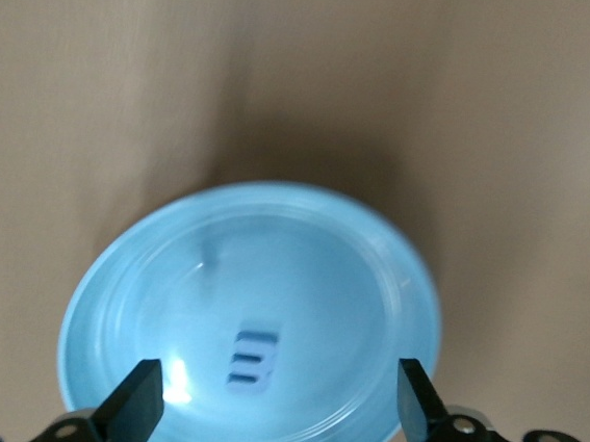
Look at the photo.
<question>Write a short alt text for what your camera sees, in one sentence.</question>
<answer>A shiny light blue plate on a plain beige surface, with two black gripper fingers at the bottom of the view.</answer>
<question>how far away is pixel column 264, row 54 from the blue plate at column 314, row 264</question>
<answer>about 4.3 in</answer>
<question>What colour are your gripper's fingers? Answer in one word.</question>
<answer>Black</answer>
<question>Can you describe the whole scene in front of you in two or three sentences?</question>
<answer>A round, glossy object like a plate or shallow dish sits on a plain, beige surface, with a bright reflection and a small striped mark or reflection on it. My two gripper fingers reach in from the bottom left and bottom right, overlapping its near part in the view. A soft shadow falls on the surface beyond it, and the image is a little blurry.</answer>
